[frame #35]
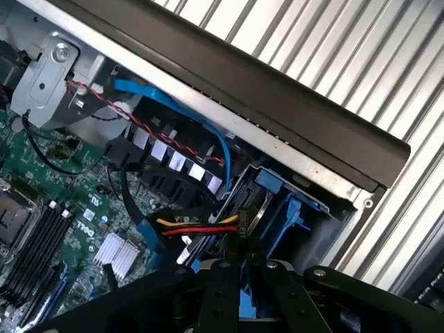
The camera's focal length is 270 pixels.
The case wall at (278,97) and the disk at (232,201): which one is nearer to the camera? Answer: The case wall is in front.
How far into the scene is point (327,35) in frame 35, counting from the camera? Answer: That's 13.0 inches.
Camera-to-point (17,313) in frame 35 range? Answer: It's roughly 13.9 inches from the lens.
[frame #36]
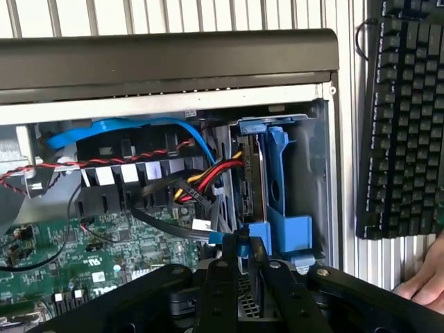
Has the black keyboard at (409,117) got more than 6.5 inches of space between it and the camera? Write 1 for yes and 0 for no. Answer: 1
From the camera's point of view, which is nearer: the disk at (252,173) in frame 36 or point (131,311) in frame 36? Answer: point (131,311) in frame 36
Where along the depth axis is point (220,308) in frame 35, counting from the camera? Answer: Roughly 3.0 inches.
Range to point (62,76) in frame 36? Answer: 6.1 inches from the camera.
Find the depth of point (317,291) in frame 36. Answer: 3.9 inches or so.
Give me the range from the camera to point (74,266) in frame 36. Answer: Point (74,266) in frame 36 sits about 12.5 inches away.
